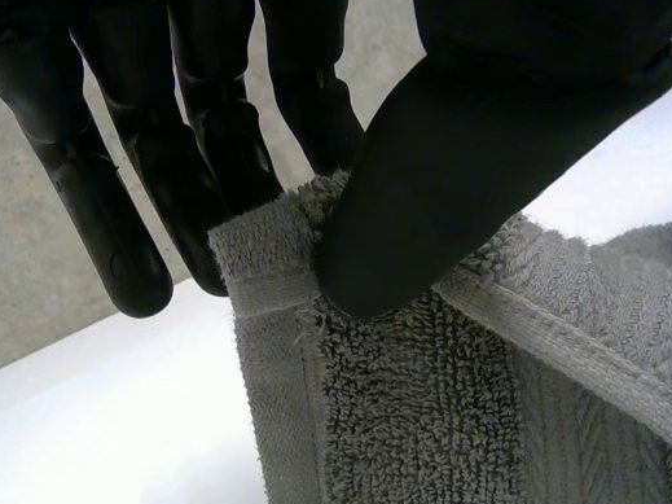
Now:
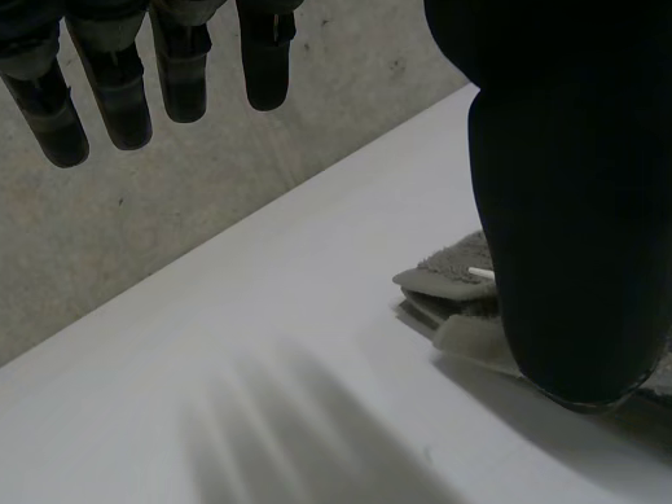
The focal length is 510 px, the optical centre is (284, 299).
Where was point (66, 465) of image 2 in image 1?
[44, 478]
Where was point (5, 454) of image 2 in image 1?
out of view
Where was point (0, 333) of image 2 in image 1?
out of view
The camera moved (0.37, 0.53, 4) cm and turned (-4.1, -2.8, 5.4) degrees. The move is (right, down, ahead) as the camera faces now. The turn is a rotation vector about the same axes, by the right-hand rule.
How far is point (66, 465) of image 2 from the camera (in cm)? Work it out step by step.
Same point in image 1: (44, 478)
Lens distortion: small
Corrected for the turn = (44, 478) rotated by (4.1, 2.8, -5.4) degrees = (94, 454)
Parallax in x = 94 - 66 = 28 px
Pixels from centre = 94 - 284 = -190 px
Depth = (focal length * move right - pixels from centre * move ahead) / parallax = (510 * 0.37 - (-190) * 4) / 28 = (188.7 - (-760)) / 28 = 948.7 / 28 = 33.9 cm
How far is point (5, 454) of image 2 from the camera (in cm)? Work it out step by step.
Same point in image 1: out of view, so can't triangulate
Depth by eye ≈ 40.7 cm
